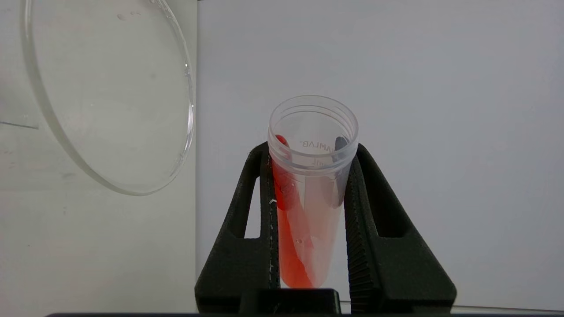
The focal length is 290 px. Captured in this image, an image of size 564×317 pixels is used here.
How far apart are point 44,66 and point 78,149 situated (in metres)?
0.054

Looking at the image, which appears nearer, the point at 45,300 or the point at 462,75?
the point at 45,300

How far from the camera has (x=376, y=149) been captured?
1.128ft

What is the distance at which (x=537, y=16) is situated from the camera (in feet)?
1.079

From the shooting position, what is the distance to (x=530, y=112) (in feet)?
1.060

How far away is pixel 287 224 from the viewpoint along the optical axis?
4.83 inches

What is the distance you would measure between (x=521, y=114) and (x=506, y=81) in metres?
0.042

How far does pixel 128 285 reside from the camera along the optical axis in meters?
0.235

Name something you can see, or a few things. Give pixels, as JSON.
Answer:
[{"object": "clear tube", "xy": [308, 193]}]

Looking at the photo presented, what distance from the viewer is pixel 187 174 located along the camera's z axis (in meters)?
0.346

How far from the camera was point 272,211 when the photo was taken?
9.4 cm

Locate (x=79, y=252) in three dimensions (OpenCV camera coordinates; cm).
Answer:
(-13.7, 6.0, 19.1)

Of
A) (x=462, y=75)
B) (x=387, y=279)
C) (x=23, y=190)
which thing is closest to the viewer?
(x=387, y=279)

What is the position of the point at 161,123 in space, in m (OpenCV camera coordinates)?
(-0.126, -0.040, 0.295)

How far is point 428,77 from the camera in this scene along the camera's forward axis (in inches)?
13.39

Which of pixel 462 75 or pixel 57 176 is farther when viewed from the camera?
pixel 462 75

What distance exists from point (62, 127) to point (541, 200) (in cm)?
45.2

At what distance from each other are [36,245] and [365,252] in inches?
7.32
